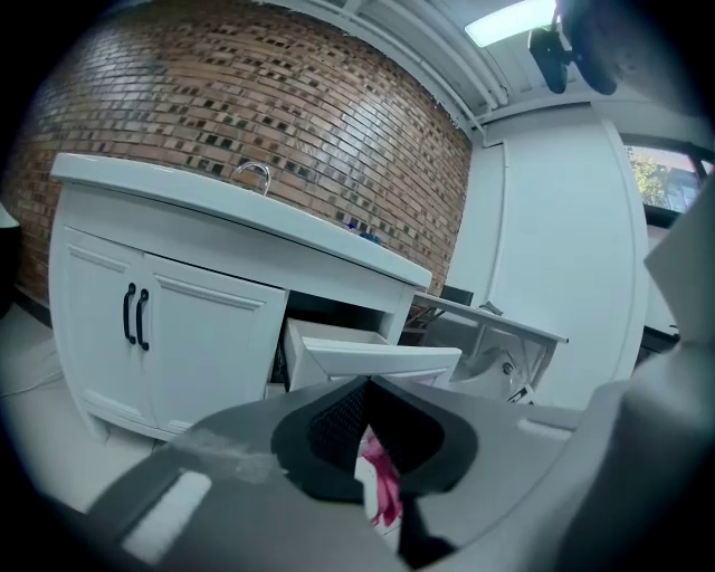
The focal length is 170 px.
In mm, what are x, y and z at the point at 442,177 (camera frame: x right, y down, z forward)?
(631, -871, 1093)

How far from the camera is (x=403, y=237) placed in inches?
40.27

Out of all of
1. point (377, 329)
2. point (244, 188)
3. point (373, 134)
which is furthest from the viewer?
point (373, 134)

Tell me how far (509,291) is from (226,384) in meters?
1.436

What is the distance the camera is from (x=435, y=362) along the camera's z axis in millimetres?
240

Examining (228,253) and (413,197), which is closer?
(228,253)

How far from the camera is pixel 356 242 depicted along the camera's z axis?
0.328 metres

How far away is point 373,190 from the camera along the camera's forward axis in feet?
2.814

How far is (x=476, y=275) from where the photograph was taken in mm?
1125

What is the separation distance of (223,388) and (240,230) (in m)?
0.334

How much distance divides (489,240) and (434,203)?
515mm

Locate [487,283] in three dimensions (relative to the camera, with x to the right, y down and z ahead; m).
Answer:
(0.906, -0.041, 1.047)

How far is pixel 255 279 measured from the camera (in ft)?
0.930

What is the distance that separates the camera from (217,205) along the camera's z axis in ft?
0.640

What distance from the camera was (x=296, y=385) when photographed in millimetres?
140

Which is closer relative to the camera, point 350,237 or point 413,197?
point 350,237

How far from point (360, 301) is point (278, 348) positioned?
212 mm
